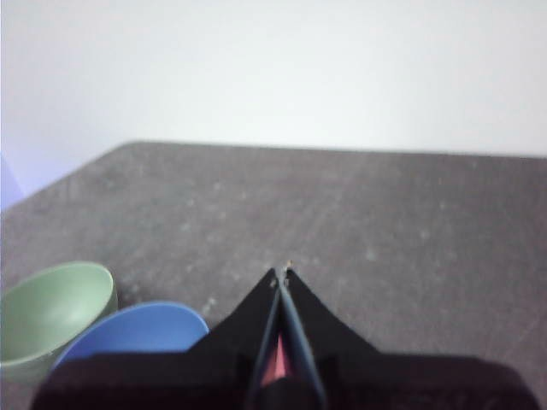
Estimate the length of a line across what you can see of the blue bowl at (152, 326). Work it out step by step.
Real size ≈ 12.5 cm
Opposite edges: (76, 338), (204, 322)
Apparent size = sqrt((204 - 76)^2 + (338 - 322)^2) = 129 px
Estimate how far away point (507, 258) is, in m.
0.49
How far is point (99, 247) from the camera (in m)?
0.65
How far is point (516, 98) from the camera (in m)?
0.66
